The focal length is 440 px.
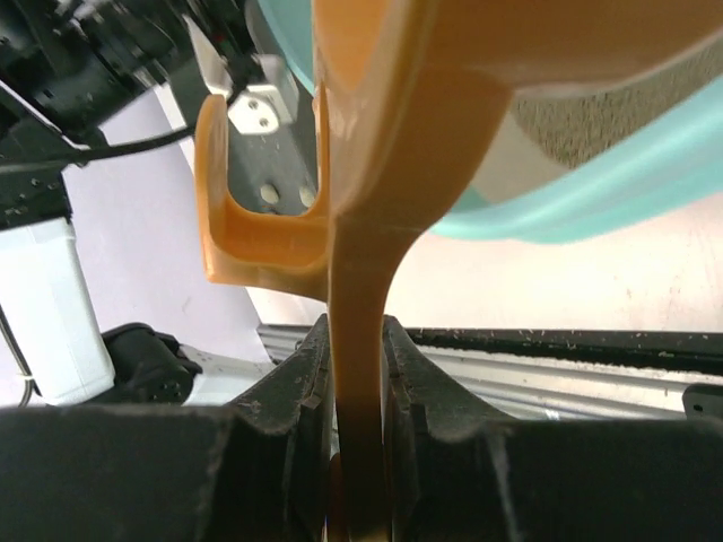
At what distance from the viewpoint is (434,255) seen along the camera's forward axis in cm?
49.8

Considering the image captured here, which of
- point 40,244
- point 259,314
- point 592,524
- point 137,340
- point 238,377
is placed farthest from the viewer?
point 259,314

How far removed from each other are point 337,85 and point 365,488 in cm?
8.5

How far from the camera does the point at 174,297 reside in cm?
89.4

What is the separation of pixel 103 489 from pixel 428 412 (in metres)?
0.052

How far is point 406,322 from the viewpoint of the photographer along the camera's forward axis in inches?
23.18

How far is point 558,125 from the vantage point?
327 millimetres

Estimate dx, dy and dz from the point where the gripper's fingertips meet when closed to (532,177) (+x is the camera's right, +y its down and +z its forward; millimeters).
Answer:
(140, -94, 213)

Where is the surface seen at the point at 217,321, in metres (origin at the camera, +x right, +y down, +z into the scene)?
(-0.317, 0.108, 0.945)

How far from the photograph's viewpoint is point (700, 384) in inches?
13.62

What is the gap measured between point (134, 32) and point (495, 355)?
17.32 inches

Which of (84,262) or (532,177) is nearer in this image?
(532,177)

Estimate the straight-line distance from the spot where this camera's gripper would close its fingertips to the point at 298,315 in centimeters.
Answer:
67.9

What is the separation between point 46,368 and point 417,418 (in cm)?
40.0

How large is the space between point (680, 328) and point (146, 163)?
904 millimetres

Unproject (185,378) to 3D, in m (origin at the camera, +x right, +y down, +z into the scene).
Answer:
(-0.184, 0.111, 0.450)

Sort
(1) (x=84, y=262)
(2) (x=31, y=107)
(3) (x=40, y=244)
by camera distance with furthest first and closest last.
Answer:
(1) (x=84, y=262) → (3) (x=40, y=244) → (2) (x=31, y=107)

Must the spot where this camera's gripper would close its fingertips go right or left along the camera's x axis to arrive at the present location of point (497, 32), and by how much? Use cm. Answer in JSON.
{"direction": "right", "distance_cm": 1.8}

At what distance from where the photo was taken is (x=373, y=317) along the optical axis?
0.088 metres

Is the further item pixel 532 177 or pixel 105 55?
pixel 532 177

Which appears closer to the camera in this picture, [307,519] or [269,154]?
[307,519]

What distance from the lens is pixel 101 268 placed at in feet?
2.679

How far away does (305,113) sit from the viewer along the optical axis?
54.8 centimetres

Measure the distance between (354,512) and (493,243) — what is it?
1.195ft

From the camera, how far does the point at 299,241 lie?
12.5cm

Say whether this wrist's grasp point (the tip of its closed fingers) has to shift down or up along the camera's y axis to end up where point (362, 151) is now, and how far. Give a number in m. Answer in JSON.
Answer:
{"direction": "up", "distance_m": 0.036}

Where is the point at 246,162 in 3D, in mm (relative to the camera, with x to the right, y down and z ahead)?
(-190, -175, 708)
